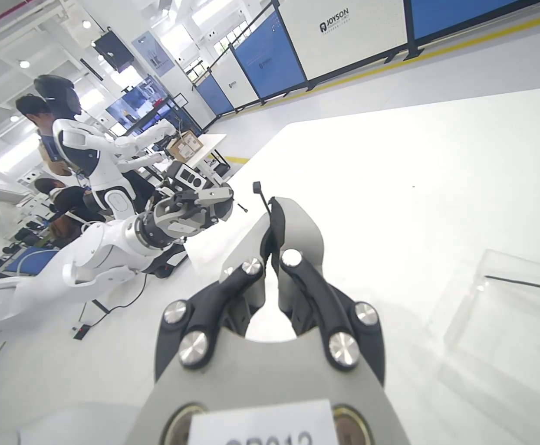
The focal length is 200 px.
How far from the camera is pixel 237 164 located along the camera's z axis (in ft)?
7.624

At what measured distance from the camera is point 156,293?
171.6cm

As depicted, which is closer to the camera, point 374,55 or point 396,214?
point 396,214

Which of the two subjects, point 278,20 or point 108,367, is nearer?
point 108,367

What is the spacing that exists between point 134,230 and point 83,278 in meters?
0.133

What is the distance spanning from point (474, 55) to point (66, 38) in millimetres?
5266

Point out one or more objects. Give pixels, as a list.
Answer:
- clear plastic tray (506,296)
- black zip tie (516,281)

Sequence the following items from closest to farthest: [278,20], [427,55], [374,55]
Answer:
[427,55], [374,55], [278,20]

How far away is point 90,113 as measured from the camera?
3536mm

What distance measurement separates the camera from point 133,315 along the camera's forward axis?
1.724m

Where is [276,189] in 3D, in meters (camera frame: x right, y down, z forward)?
(0.020, -0.087, 0.496)

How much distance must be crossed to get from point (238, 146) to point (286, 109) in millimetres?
820

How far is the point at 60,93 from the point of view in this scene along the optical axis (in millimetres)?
1207

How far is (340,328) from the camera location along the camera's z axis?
62mm

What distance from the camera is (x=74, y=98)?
126.2cm

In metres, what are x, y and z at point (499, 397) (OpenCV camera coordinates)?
(0.177, 0.134, 0.140)

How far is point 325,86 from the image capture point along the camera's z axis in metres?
2.158

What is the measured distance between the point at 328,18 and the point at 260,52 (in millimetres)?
1025
